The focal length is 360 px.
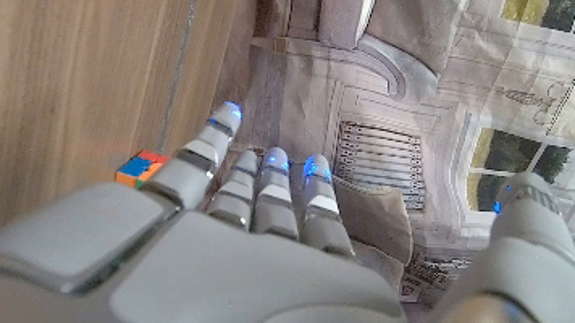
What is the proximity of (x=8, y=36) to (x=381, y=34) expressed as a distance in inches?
22.88

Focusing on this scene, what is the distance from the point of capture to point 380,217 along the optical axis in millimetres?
662

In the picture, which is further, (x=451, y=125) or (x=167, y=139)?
(x=451, y=125)

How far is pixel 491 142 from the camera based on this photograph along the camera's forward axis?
0.675 metres

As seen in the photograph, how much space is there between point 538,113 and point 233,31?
22.49 inches

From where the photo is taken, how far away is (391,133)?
25.92 inches

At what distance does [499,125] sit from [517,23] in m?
0.172

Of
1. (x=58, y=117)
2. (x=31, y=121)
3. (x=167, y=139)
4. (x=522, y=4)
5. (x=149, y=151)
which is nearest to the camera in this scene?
(x=31, y=121)

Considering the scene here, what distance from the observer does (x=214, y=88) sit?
0.598 m

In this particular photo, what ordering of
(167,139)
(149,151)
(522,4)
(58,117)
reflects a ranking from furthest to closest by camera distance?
1. (522,4)
2. (167,139)
3. (149,151)
4. (58,117)

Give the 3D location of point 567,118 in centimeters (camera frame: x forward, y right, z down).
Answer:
(62.3, 51.6, -7.3)

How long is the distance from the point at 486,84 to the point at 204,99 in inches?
19.48

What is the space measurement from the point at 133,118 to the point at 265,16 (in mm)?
365

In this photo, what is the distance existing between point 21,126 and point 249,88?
47.6 centimetres

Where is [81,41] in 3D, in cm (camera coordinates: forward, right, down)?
(21.6, -11.7, -6.4)

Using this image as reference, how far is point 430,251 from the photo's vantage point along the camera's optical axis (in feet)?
2.408

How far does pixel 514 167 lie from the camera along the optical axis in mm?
697

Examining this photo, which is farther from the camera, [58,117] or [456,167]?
[456,167]

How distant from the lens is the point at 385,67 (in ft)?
2.116

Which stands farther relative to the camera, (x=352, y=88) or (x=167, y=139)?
(x=352, y=88)

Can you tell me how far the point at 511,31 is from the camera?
580 mm

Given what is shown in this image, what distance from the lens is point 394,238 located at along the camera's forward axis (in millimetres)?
667

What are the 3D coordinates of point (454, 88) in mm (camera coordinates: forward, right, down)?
(644, 312, -127)
